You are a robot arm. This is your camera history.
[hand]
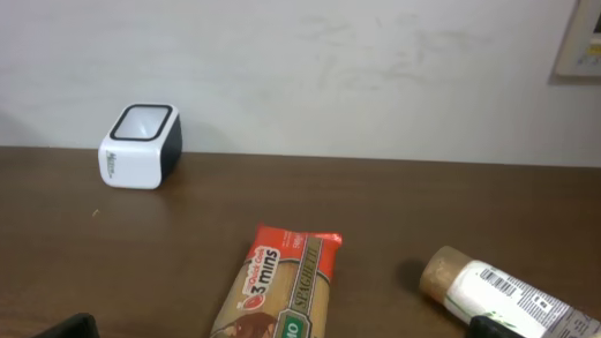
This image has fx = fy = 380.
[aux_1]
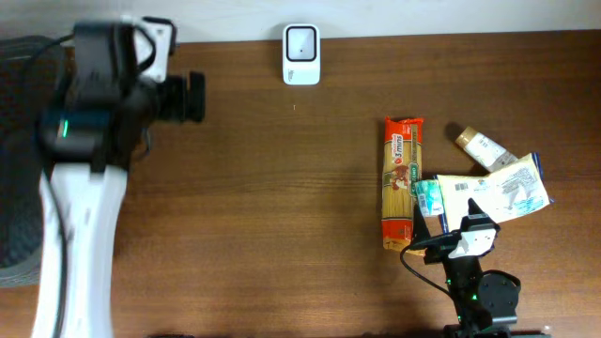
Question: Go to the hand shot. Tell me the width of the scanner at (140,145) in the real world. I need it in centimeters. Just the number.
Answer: 11.7

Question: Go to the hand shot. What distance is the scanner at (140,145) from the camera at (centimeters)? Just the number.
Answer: 50.5

